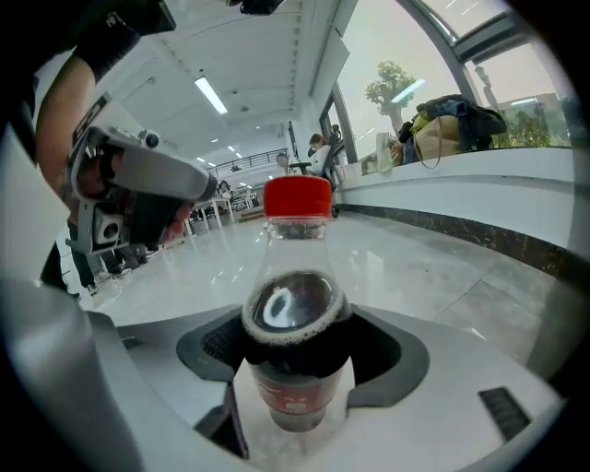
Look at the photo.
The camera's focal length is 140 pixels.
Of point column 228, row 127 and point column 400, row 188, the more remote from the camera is point column 228, row 127.
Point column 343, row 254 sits fifty-eight centimetres from the camera.
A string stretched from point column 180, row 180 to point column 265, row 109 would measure three hundred eighty-four centimetres.
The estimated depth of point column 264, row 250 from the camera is eighty-seven centimetres.
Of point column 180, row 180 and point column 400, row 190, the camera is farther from point column 400, row 190.
